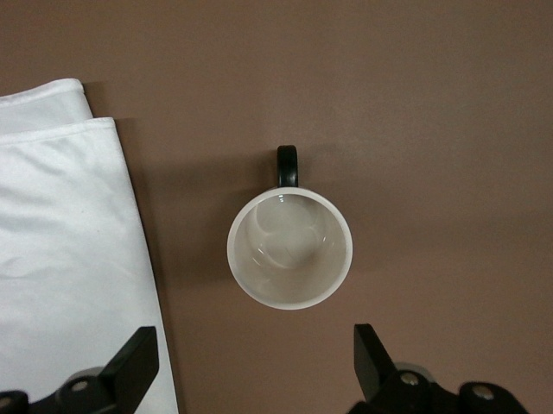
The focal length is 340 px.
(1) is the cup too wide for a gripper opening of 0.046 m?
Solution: yes
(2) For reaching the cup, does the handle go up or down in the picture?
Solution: down
